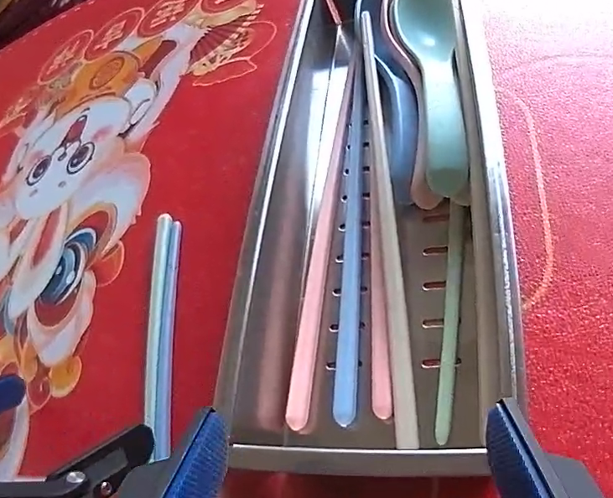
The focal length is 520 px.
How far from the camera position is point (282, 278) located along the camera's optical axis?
0.20m

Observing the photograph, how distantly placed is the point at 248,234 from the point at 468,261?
0.09m

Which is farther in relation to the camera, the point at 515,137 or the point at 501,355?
the point at 515,137

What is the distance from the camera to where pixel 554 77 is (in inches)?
9.17

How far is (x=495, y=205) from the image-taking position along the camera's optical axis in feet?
0.53

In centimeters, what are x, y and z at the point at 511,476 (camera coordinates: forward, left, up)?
(9.2, -4.1, -4.6)

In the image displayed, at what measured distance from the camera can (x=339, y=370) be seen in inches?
7.41

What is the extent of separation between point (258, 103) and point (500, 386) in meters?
0.22

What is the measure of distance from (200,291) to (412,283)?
0.10m

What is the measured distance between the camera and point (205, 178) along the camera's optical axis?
285 mm

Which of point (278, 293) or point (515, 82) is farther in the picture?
point (515, 82)

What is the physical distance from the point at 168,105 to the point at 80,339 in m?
0.17

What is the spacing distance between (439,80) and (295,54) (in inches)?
3.00

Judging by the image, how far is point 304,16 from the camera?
266 millimetres

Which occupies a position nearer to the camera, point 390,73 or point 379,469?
point 379,469

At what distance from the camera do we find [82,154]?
36.0 cm

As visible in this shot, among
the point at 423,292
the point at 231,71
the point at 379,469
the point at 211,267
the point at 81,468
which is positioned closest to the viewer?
the point at 379,469

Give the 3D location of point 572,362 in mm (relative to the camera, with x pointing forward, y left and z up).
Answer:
(162, -93, -39)

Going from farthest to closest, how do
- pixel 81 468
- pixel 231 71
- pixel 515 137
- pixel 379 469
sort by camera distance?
pixel 231 71, pixel 515 137, pixel 81 468, pixel 379 469

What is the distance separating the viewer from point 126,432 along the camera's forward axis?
18.7cm

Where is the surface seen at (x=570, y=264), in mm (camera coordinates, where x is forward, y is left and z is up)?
(181, -101, -5)

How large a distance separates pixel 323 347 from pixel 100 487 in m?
0.10

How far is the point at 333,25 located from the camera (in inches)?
11.80
